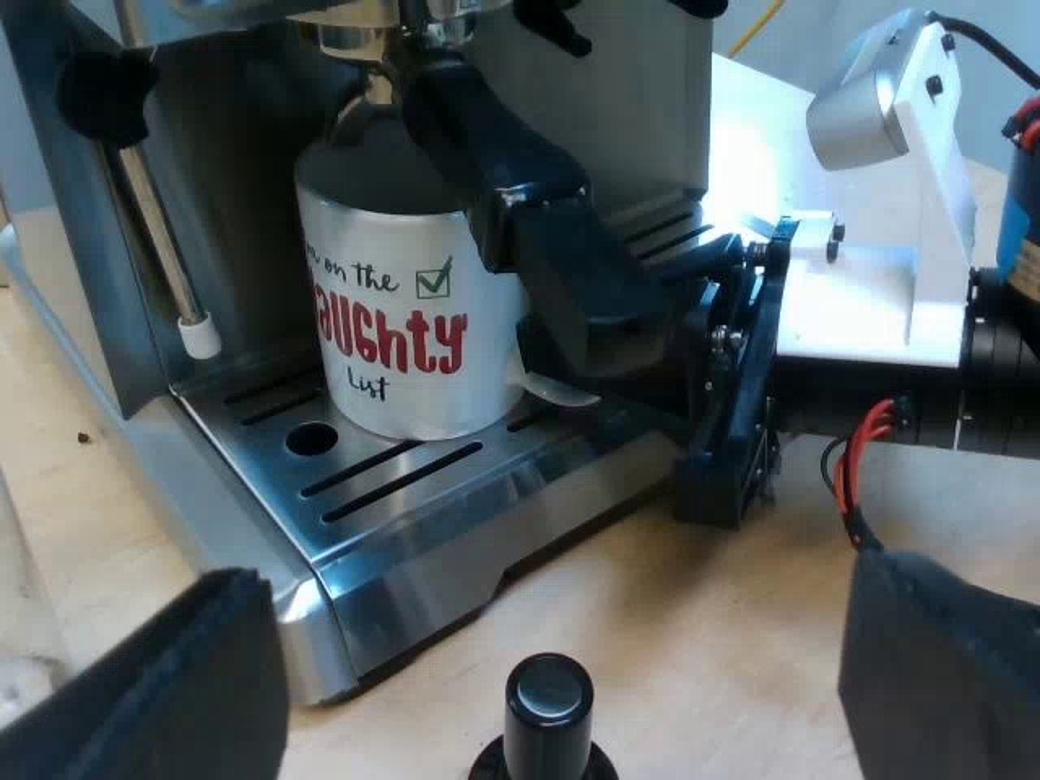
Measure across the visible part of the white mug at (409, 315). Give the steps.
Actual size: about 11.4 cm
Edge pixels: (305, 154), (483, 428)
Apparent size = sqrt((483 - 305)^2 + (428 - 154)^2) = 327 px
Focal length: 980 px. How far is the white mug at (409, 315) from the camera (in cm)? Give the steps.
Distance from the camera = focal length * actual size / apparent size = 980 * 11.4 / 327 = 34.2 cm
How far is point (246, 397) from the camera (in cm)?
38.0
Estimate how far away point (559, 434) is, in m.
0.370
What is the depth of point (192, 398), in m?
0.378
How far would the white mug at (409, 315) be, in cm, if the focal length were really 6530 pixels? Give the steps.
Distance from the camera = focal length * actual size / apparent size = 6530 * 11.4 / 327 = 227.7 cm
